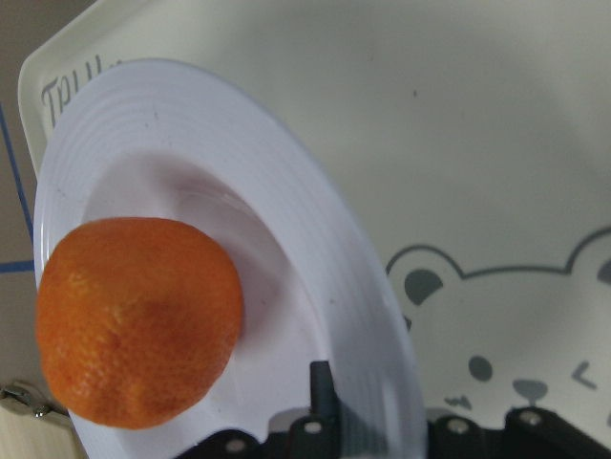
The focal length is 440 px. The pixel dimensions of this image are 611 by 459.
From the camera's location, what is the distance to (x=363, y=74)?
6.85 inches

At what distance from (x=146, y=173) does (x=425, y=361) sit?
0.449ft

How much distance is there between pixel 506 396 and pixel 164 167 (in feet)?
0.511

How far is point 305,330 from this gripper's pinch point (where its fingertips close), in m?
0.025

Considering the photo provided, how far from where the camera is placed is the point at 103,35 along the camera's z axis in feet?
0.837

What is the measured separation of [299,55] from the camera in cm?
18.8

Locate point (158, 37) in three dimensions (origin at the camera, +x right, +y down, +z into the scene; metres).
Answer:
(-0.080, -0.099, 0.232)

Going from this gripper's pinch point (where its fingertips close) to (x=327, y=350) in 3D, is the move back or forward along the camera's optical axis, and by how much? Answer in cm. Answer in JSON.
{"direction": "back", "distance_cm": 3.6}

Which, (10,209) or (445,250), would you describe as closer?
(445,250)

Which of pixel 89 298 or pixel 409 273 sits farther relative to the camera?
pixel 409 273

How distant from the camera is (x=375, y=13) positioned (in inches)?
6.55

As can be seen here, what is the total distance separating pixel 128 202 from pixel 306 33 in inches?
4.06

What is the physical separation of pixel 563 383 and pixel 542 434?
6.4 centimetres

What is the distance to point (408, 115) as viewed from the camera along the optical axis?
0.167 m

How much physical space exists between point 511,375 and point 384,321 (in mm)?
86

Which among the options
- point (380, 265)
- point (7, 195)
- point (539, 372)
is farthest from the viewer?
point (7, 195)

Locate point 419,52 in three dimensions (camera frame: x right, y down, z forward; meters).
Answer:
(0.039, -0.063, 0.160)

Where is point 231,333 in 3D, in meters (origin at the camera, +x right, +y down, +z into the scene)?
(-0.030, 0.040, 0.166)

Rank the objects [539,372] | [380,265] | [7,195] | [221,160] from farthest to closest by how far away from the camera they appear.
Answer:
[7,195], [539,372], [221,160], [380,265]

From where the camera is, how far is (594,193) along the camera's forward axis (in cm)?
13.9

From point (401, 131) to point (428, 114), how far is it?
12 mm

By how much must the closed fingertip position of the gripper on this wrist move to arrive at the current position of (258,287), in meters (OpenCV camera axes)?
(-0.032, -0.036, 0.014)

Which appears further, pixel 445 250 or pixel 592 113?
pixel 445 250

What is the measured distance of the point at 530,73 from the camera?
14.3cm

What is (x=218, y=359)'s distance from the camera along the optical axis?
15.5cm

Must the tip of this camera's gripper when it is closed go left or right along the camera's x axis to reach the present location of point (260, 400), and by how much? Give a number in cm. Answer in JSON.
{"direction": "left", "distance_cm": 3.3}

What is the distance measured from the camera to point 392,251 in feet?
0.600
